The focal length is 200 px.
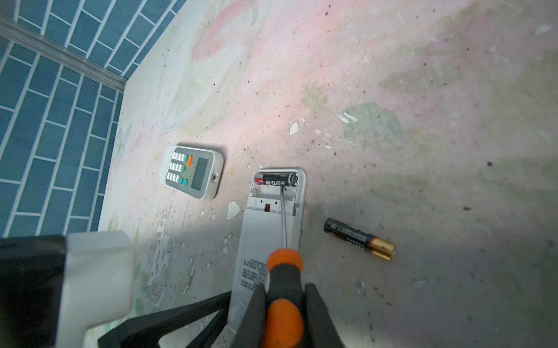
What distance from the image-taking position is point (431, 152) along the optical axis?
0.116m

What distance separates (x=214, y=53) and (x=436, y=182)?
1.070 ft

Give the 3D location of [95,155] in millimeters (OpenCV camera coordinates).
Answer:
(-531, -73, 553)

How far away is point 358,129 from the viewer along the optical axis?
0.474 feet

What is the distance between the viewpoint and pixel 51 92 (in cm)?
51.1

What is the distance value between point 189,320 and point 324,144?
0.160 metres

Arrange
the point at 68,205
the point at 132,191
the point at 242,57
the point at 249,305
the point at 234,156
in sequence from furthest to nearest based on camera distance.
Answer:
1. the point at 68,205
2. the point at 132,191
3. the point at 242,57
4. the point at 234,156
5. the point at 249,305

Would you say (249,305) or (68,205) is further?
(68,205)

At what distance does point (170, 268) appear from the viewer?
253mm

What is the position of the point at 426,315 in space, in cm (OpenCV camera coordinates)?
(7.5, 6.6, 10.3)

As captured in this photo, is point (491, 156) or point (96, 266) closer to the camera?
point (96, 266)

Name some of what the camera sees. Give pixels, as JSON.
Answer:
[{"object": "orange-and-black screwdriver", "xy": [283, 271]}]

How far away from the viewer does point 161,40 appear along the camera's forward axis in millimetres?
473

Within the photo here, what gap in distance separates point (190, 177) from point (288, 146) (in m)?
0.134

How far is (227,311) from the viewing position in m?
0.166

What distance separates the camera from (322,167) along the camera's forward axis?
0.155 m

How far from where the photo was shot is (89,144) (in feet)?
1.793

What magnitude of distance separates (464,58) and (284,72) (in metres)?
0.142
